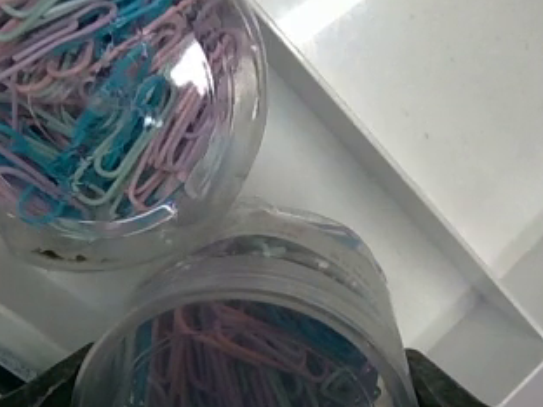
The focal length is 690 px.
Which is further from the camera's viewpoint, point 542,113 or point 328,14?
point 542,113

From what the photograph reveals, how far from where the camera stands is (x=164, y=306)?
0.373ft

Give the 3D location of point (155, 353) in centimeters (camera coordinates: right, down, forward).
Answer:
(-2.0, 2.6, 11.8)

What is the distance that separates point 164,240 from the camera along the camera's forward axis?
127 millimetres

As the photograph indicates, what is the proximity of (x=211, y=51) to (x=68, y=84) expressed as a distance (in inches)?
0.97

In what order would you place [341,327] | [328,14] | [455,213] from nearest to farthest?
[341,327], [328,14], [455,213]

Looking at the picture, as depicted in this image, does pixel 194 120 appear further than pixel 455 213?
No

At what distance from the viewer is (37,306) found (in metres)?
0.174

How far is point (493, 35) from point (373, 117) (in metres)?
0.040

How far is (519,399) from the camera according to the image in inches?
9.50

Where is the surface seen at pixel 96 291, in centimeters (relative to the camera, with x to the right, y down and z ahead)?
(-4.6, 2.3, 17.8)

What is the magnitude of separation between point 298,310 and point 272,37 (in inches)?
2.71

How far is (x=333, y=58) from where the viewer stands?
7.05 inches

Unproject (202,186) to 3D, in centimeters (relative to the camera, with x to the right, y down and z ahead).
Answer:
(-1.3, -0.3, 12.6)

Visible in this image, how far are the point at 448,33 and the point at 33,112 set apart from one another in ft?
0.380

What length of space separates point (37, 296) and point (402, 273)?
4.11 inches

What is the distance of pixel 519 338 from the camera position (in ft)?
0.643

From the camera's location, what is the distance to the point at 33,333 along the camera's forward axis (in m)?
0.175

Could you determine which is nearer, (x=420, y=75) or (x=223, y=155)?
(x=223, y=155)

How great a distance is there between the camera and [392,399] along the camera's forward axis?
11.3 centimetres

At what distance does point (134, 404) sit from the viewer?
0.388 ft

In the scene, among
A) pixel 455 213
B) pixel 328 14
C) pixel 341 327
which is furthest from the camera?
pixel 455 213
